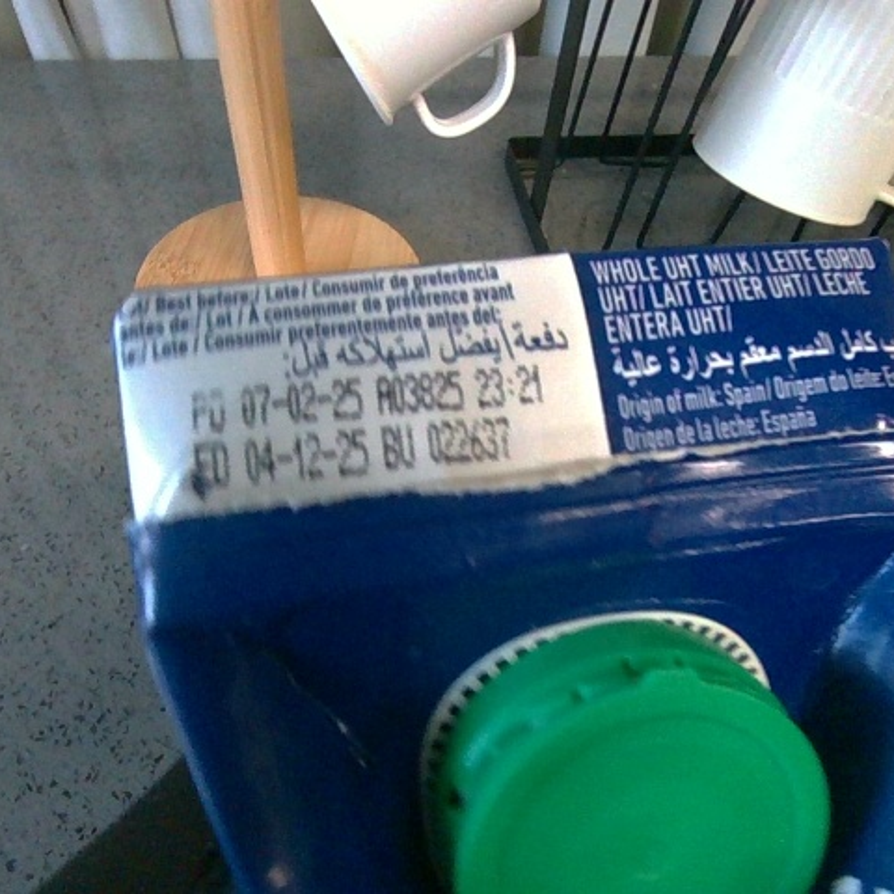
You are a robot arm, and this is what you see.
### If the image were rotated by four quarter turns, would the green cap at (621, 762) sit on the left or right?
Right.

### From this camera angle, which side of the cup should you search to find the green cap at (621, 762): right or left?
Right.

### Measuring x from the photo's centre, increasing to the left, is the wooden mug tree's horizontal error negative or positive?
Positive.

